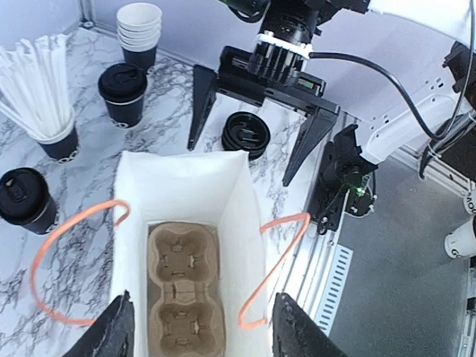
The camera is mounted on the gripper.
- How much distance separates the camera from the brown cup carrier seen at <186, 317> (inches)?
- 16.3 in
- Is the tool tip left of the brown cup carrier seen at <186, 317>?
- no
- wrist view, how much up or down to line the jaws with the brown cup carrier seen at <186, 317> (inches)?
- down by 12.3 in
